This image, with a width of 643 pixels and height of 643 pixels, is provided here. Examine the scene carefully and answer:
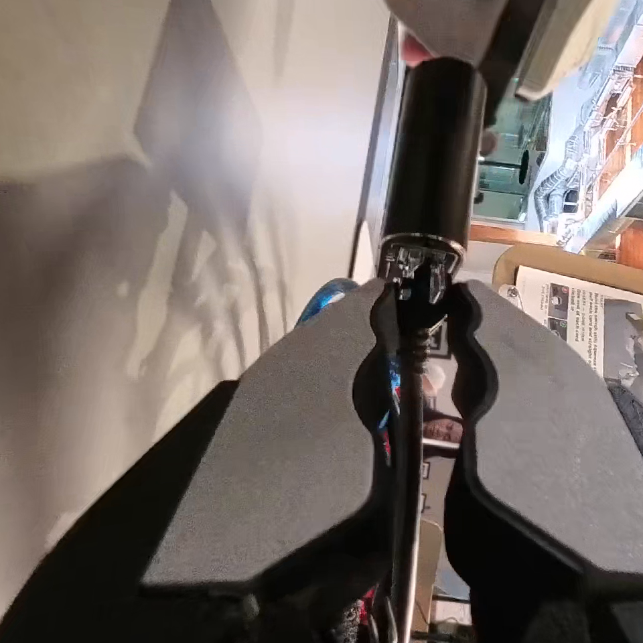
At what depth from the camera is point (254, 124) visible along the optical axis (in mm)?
211

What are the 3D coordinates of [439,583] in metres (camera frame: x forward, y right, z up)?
(1.950, 0.456, -0.980)

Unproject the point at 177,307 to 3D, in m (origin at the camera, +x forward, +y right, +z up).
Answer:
(0.168, -0.039, 0.004)

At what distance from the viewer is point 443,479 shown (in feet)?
6.716

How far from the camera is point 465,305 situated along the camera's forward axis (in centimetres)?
11.3

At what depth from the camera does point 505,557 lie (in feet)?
0.211

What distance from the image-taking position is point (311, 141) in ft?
0.969

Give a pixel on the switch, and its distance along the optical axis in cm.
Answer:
(431, 157), 12.9 cm

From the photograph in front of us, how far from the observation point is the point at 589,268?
1.933 feet

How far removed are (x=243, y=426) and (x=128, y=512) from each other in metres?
0.019

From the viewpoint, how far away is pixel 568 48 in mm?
120

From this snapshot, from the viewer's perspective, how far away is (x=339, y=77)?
1.123ft

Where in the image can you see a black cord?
[414, 414]
